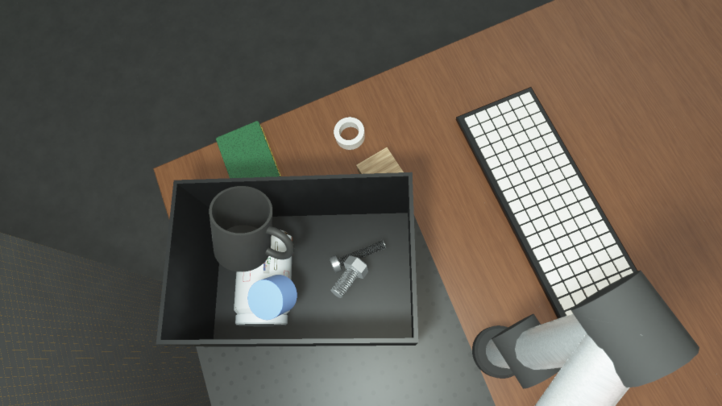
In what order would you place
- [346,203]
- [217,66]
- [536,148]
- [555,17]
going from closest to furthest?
1. [346,203]
2. [536,148]
3. [555,17]
4. [217,66]

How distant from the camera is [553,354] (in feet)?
1.385

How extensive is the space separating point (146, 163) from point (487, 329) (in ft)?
4.727

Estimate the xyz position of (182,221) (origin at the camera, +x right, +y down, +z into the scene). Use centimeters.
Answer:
(-22.9, 2.4, 65.1)

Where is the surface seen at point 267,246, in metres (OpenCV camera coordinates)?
(-0.121, 0.057, 0.654)

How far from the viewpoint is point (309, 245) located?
773 mm

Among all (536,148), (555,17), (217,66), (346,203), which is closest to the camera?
(346,203)

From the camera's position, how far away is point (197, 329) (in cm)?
69.0

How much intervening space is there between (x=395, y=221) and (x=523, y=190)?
0.644 ft

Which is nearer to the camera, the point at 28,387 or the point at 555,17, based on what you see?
the point at 28,387

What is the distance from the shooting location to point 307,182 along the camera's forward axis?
0.637 metres

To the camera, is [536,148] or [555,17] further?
[555,17]

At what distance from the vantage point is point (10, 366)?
0.746 metres

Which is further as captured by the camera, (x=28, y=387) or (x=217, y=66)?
(x=217, y=66)

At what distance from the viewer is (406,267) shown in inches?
29.59

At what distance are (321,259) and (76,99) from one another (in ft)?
5.049

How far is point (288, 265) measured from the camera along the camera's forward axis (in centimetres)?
71.5

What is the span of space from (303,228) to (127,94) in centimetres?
137.4

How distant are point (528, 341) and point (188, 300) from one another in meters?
0.426

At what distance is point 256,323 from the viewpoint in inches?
26.52

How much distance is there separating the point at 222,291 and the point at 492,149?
0.465 meters

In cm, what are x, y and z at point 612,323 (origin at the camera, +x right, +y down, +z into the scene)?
(15.8, 7.5, 31.7)

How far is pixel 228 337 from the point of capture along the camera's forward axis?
744 mm
